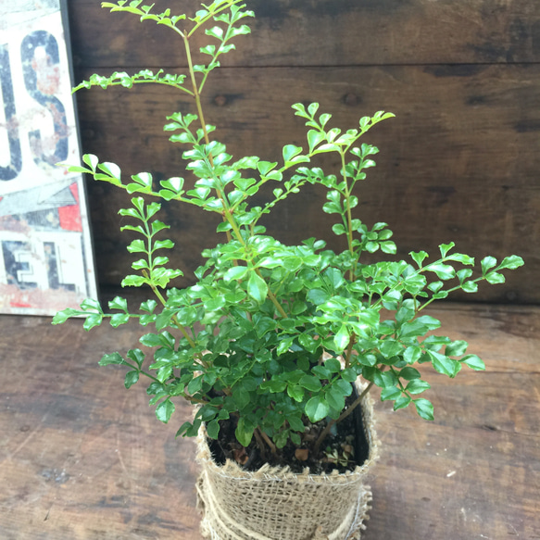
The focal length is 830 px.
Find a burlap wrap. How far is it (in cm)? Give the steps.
Position in the image: (282, 497)
Edges: (197, 505), (370, 492)
Size in the image = √((370 - 197)² + (505 - 492)²) = 173 px
Actual size ≈ 10.0 cm
Depth = focal length · actual size / size in the image = 830 · 10.0 / 173 = 48.0 cm
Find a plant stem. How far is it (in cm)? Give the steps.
Position in the image: (339, 419)
Edges: (313, 454), (372, 383)
Size in the image = √((372 - 313)² + (454 - 383)²) = 92 px
Actual size ≈ 5.3 cm
Depth = focal length · actual size / size in the image = 830 · 5.3 / 92 = 47.8 cm
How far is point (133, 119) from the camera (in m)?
0.683
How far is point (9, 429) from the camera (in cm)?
58.9
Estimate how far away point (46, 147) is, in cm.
67.4
